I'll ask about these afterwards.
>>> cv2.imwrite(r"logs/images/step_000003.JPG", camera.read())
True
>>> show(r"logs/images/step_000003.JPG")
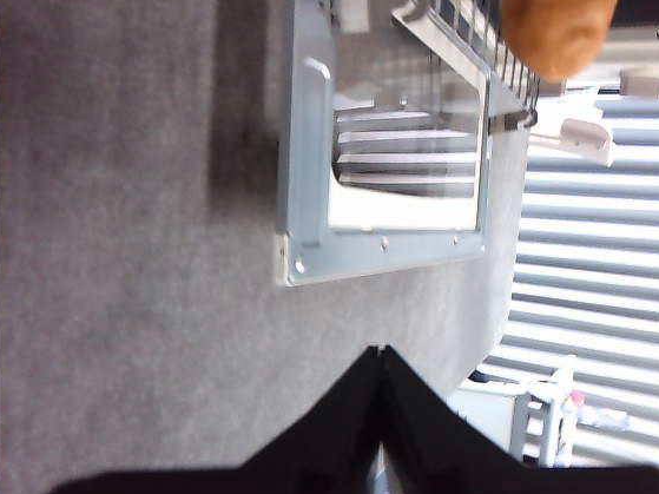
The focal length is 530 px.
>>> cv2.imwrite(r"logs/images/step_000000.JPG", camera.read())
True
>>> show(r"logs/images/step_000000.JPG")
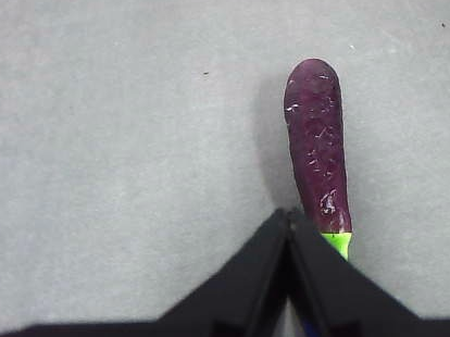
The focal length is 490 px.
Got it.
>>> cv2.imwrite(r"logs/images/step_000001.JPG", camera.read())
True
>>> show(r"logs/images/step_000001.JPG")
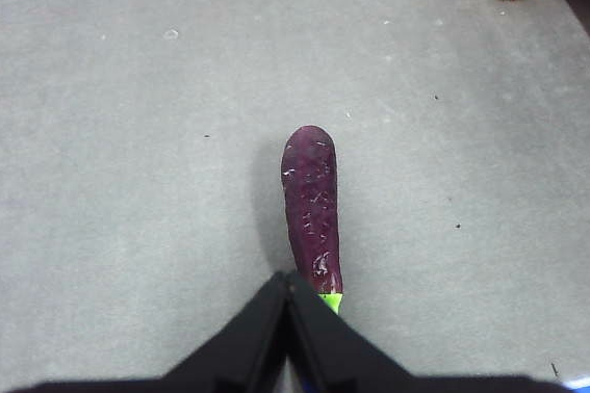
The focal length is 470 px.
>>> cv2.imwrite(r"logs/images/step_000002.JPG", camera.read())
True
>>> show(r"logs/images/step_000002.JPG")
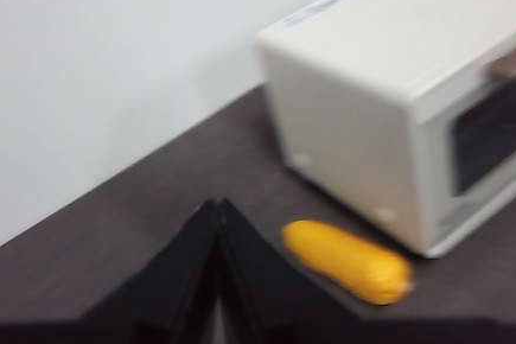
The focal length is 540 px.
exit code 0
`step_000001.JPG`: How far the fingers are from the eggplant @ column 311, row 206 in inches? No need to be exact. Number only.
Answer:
8
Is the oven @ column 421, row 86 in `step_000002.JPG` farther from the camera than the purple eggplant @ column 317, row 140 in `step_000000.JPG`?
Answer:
yes
